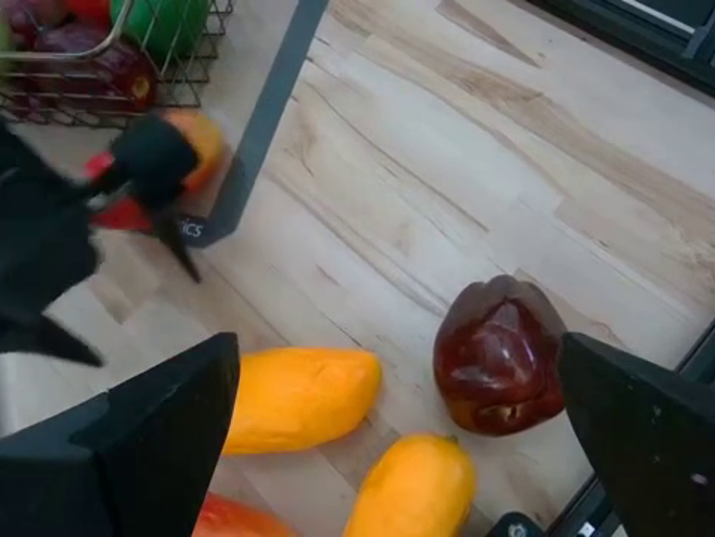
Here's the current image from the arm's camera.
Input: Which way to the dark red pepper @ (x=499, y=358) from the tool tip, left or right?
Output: right
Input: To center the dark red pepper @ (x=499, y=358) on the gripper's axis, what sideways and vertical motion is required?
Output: right: 6.1cm, then down: 6.7cm
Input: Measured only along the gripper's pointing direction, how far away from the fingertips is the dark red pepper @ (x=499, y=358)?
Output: 11.1cm
